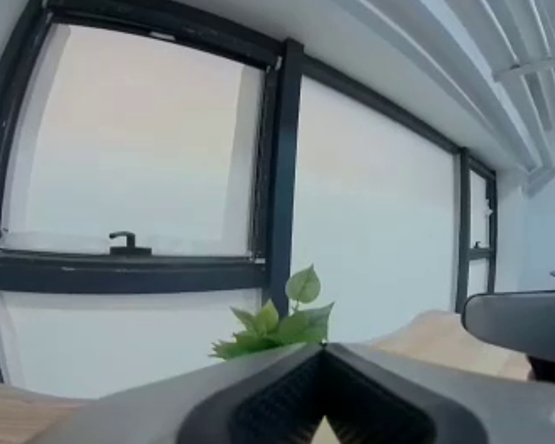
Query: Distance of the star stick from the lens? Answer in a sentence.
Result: This photo doesn't show any star stick.
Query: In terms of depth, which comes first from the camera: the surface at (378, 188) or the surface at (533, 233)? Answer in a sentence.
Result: The surface at (378, 188) is the nearer one.
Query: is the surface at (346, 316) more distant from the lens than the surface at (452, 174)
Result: no
